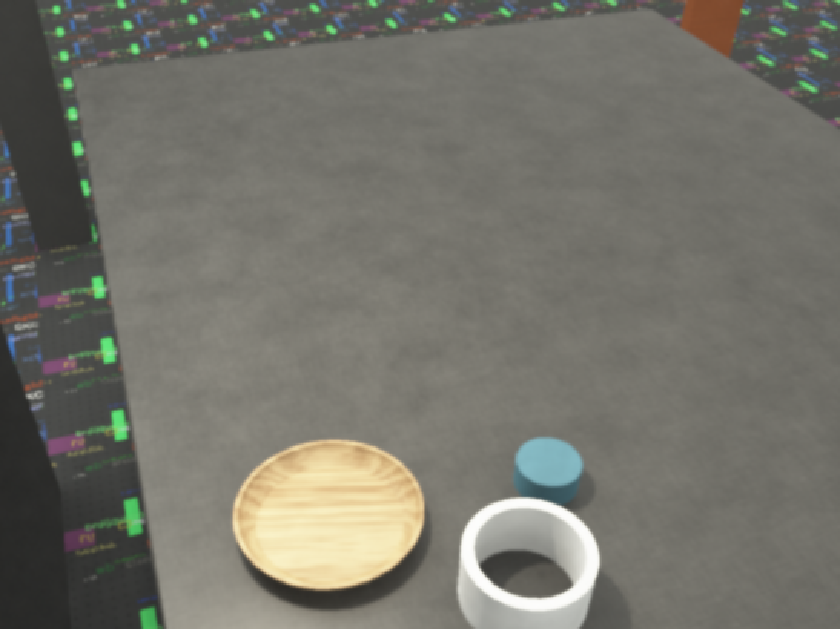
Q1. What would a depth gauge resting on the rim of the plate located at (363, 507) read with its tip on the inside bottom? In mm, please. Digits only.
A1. 14

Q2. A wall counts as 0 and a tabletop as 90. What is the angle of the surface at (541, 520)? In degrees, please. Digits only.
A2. 0

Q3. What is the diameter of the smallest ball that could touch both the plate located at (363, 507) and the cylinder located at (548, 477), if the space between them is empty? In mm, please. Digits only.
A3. 77

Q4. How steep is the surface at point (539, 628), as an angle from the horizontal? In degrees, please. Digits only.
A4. 90

